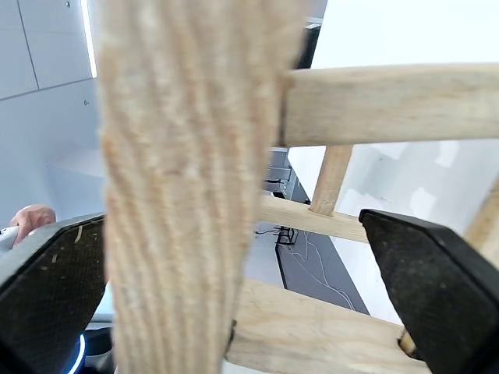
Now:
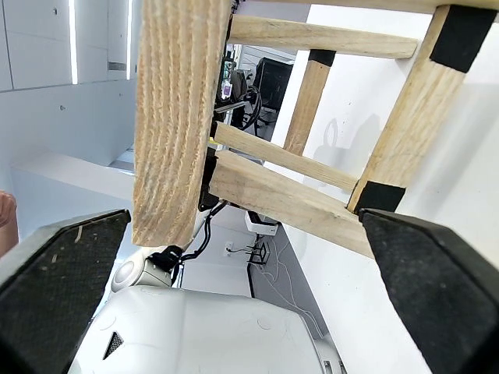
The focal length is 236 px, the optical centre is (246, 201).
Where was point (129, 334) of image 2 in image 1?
hidden
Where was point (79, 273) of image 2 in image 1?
on the gripper
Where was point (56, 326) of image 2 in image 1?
on the gripper
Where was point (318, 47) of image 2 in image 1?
moved
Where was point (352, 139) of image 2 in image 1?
hidden
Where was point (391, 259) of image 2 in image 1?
on the gripper
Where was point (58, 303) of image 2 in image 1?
on the gripper
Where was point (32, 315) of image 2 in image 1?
on the gripper
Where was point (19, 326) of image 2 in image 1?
on the gripper
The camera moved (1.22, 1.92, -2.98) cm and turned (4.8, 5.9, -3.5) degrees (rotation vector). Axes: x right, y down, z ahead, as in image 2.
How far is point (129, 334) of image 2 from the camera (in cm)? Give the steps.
Same point in image 1: hidden, so can't triangulate
Depth by eye ~ 26.0 cm
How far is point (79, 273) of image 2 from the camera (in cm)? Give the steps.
Same point in image 1: it moves with the camera, so can't triangulate
Depth by eye ~ 7.0 cm
